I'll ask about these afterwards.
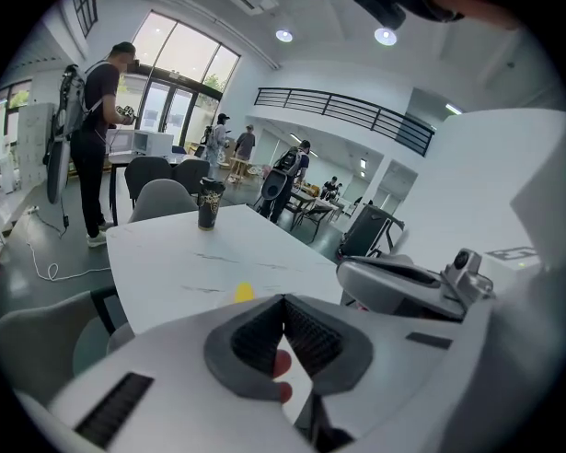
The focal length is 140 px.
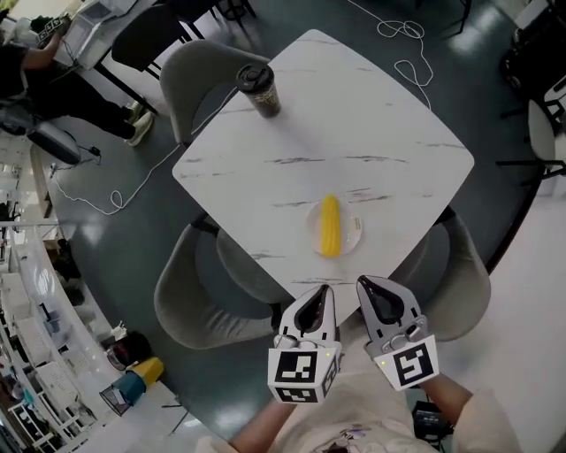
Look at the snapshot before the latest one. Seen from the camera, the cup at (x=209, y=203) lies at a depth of 1.4 ft.
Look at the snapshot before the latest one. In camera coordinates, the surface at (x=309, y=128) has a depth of 12.5 ft.
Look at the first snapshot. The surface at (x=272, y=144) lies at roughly 18.4 ft from the camera.
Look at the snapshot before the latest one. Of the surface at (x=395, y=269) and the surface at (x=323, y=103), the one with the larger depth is the surface at (x=323, y=103).
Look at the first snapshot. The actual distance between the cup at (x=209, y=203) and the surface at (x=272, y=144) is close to 20.6 ft.
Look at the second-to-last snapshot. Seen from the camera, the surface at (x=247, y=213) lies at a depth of 2.5 ft.
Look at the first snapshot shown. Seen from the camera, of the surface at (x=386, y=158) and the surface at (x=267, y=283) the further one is the surface at (x=386, y=158).
